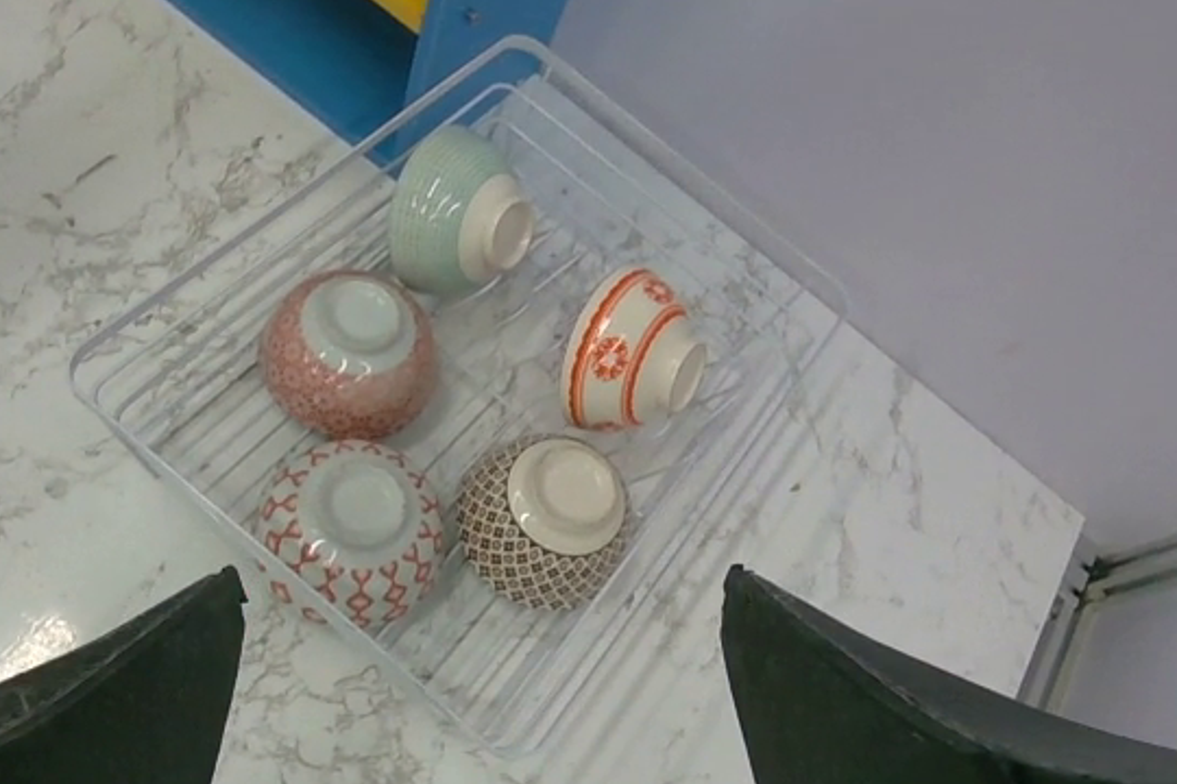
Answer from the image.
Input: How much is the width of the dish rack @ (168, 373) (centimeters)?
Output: 38.4 centimetres.
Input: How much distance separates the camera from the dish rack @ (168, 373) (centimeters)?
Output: 55.3 centimetres.
